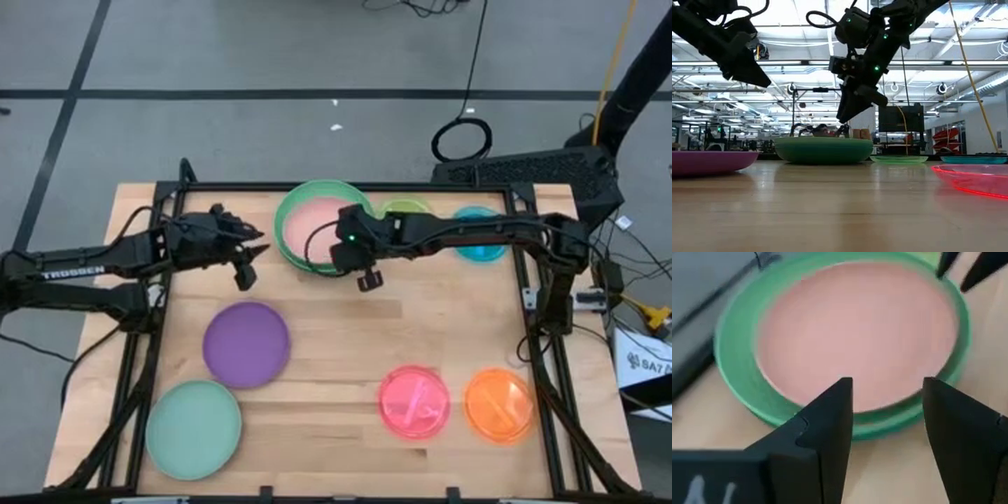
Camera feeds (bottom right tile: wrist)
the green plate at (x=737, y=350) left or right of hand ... Left
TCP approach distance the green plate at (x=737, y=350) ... 6 in
